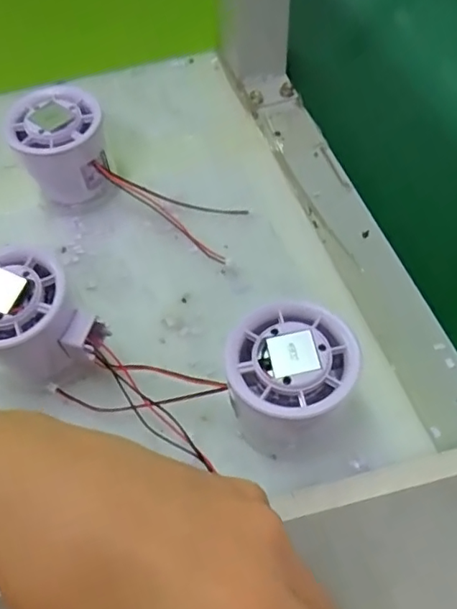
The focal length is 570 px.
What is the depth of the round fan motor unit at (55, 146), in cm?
35.5
